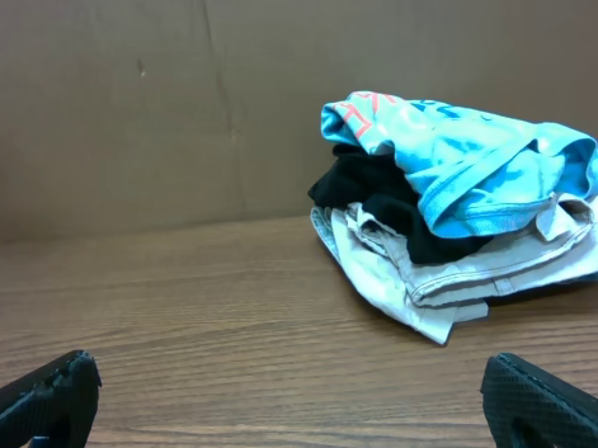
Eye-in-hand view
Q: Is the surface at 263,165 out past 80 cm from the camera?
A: No.
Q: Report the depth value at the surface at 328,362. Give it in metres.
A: Approximately 0.354 m.
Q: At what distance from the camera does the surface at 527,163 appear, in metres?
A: Approximately 0.352 m.
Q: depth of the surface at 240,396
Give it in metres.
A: Approximately 0.330 m.
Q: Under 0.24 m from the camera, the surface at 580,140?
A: No.
